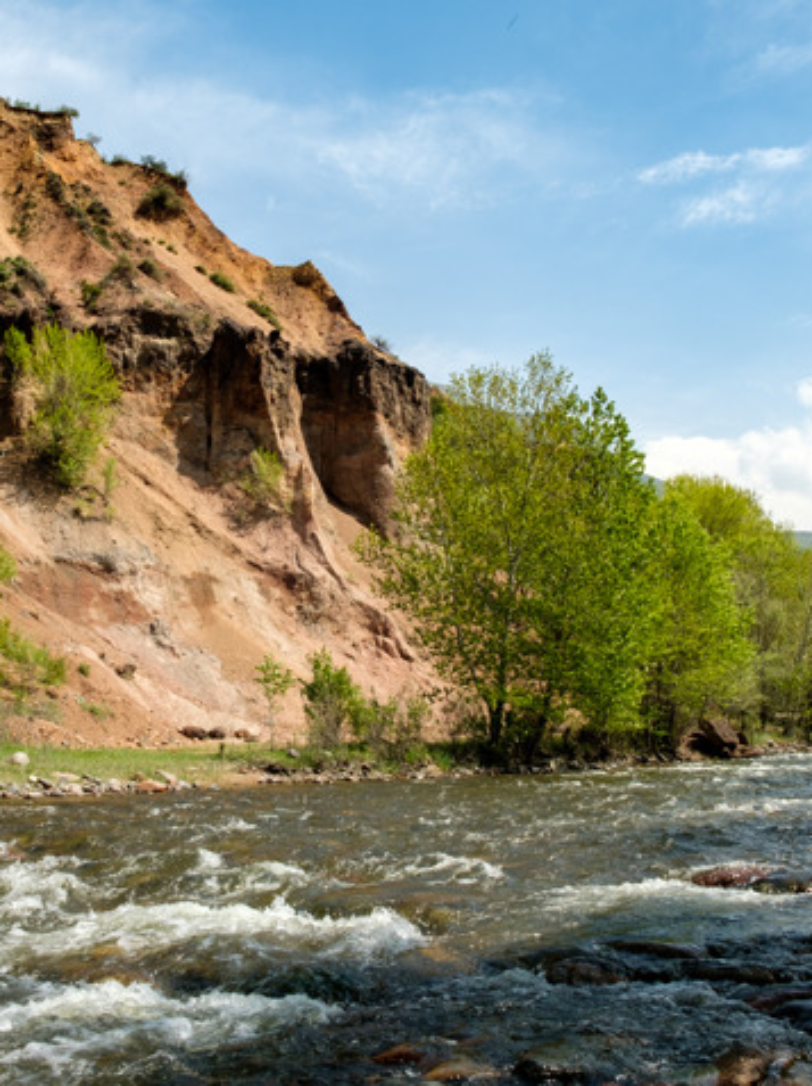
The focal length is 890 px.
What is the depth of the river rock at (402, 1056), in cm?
557.8
